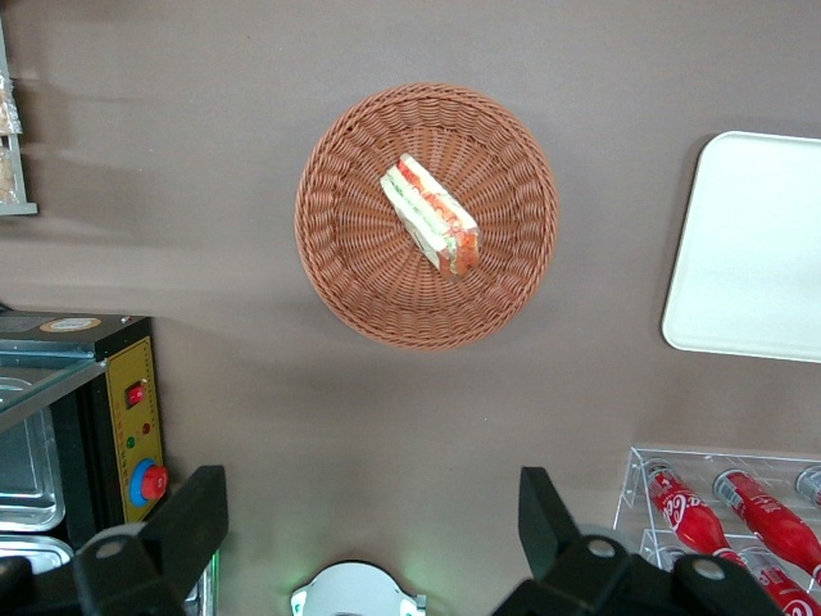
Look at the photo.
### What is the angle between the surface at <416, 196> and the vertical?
40 deg.

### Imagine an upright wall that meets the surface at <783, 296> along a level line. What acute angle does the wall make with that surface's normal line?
1 deg.

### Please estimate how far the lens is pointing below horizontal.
76 deg.

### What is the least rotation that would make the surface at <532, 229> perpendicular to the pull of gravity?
54 deg.

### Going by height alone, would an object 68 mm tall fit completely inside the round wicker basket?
No.

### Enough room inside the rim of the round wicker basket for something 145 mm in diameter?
Yes.

